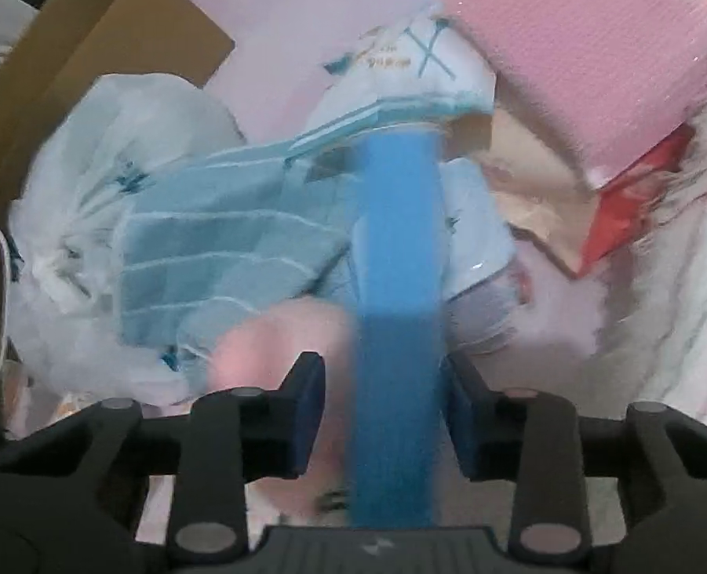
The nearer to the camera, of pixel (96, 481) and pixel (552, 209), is pixel (96, 481).
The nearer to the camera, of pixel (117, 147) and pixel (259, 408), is pixel (259, 408).
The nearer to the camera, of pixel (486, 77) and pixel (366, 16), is pixel (486, 77).
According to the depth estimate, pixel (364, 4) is 42 centimeters from the camera.
